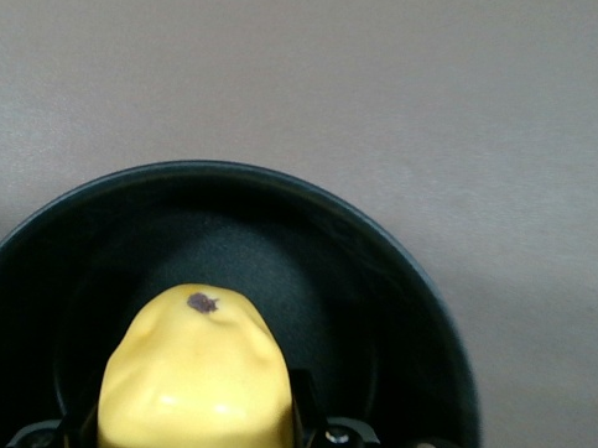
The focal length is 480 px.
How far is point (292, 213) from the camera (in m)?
0.20
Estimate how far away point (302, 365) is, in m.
0.22
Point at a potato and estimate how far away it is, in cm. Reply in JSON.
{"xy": [195, 402], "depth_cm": 12.2}
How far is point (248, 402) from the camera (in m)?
0.12
